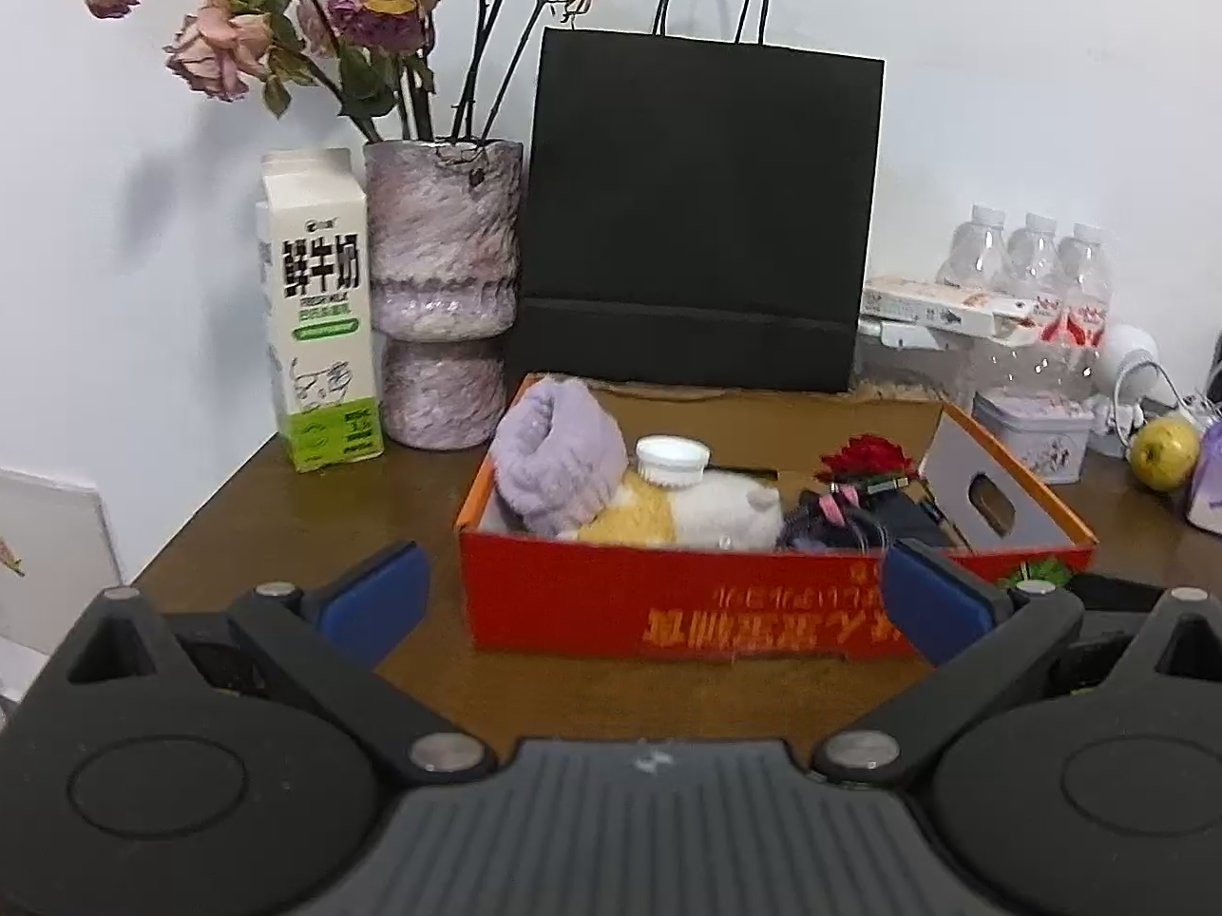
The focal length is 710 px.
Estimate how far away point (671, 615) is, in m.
0.318
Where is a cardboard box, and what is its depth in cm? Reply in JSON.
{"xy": [535, 592], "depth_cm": 31.3}
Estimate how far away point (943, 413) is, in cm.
53.0
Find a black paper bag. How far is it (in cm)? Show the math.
Position in the image: (698, 181)
Edges: (525, 198), (868, 229)
Size in pixels = sqrt((868 - 525)**2 + (229 - 198)**2) = 344 px
Real size ~ 25.1 cm
Depth = focal length * real size / size in pixels = 710 * 25.1 / 344 = 51.8 cm
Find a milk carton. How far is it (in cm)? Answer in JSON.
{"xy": [314, 232], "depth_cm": 44.4}
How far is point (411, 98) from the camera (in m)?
0.464
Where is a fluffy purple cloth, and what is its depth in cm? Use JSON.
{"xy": [556, 450], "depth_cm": 34.2}
